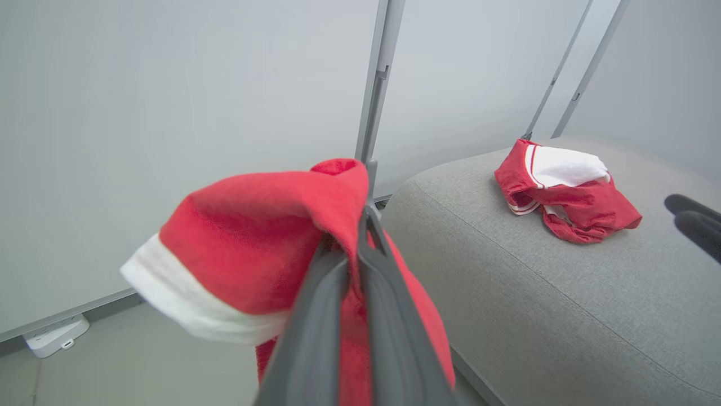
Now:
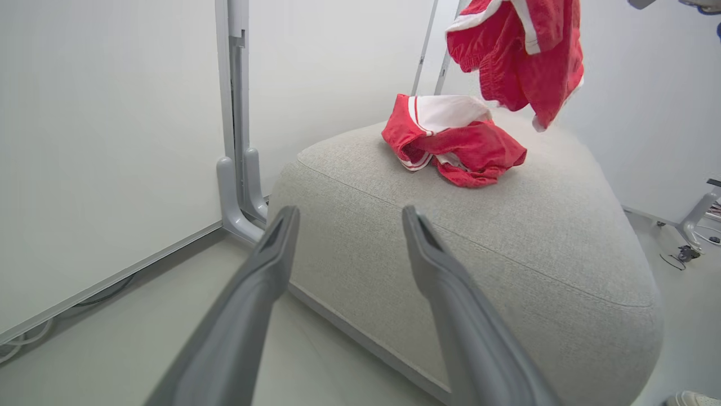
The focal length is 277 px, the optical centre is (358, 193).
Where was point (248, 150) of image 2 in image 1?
[370, 160]
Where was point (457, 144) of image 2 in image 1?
[567, 200]
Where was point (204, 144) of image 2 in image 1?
[342, 153]
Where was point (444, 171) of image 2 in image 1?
[549, 221]
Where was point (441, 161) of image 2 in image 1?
[548, 211]
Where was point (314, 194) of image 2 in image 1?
[425, 215]
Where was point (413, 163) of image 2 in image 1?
[520, 207]
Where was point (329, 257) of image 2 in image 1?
[428, 269]
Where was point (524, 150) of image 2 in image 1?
[638, 216]
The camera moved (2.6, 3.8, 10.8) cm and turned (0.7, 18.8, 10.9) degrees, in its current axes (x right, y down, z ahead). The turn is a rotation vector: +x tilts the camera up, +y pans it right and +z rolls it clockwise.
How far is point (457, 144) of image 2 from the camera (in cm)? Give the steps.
Match in image 1: (567, 200)
Lens distortion: small
Without the rotation = (567, 200) rotated by (-0.7, -18.8, -10.9) degrees = (448, 176)
Shift in y = 176 - 144 = 32 px
Pixels from centre = 176 - 193 = -17 px
Depth = (focal length * move down - pixels from centre * move ahead) / shift = (277 * 3.8 - (-17) * 10.8) / 32 = (1052.6 - (-183.6)) / 32 = 1236.2 / 32 = 38.6 cm
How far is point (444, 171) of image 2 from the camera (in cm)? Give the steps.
Match in image 1: (549, 221)
Lens distortion: small
Without the rotation = (549, 221) rotated by (-0.7, -18.8, -10.9) degrees = (439, 197)
Shift in y = 197 - 171 = 26 px
Pixels from centre = 197 - 193 = 4 px
Depth = (focal length * move down - pixels from centre * move ahead) / shift = (277 * 3.8 - 4 * 10.8) / 26 = (1052.6 - 43.2) / 26 = 1009.4 / 26 = 38.8 cm
